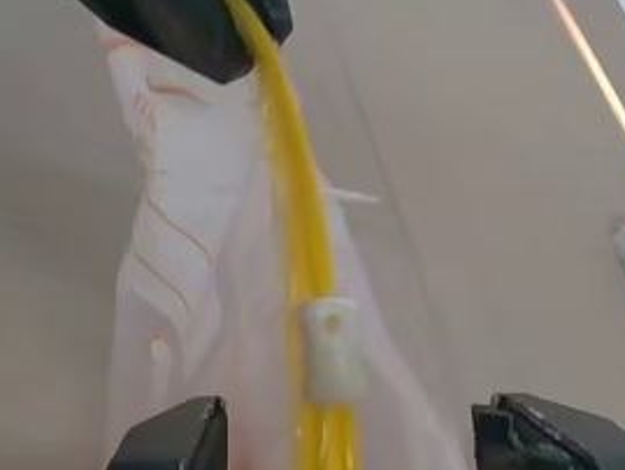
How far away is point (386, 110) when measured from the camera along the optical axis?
1.187 ft

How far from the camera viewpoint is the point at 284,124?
0.337ft

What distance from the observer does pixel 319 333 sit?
0.093 meters

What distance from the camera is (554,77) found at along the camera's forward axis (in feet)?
1.715

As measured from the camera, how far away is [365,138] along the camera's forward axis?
339mm

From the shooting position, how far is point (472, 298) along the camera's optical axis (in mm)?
331

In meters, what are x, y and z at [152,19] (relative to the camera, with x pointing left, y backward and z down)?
(0.020, -0.116, -0.027)

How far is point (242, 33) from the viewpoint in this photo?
0.357 ft

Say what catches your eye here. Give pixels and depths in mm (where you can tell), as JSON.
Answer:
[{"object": "clear plastic bag", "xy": [175, 212]}, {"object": "small white slider", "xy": [331, 343], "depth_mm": 93}]

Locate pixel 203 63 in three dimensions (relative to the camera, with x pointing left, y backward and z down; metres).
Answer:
(0.013, -0.109, -0.020)

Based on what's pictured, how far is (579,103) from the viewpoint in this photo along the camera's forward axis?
20.98 inches
